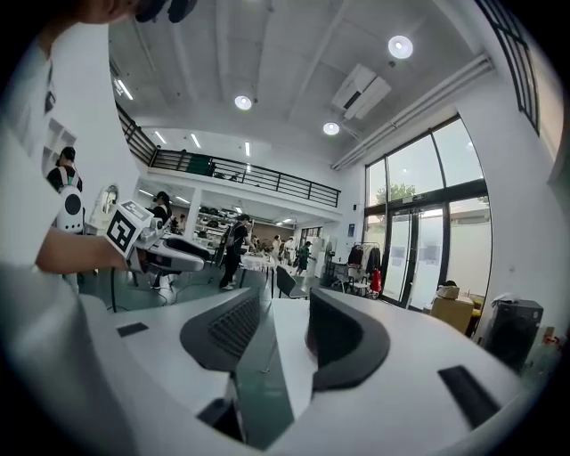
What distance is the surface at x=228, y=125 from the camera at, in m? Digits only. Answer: 4.495
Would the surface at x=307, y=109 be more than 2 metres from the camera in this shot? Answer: Yes.
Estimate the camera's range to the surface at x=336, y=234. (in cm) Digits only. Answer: 531.0
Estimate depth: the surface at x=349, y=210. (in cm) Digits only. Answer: 477.3
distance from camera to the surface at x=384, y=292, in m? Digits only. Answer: 2.956
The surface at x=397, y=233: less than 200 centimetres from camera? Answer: No.
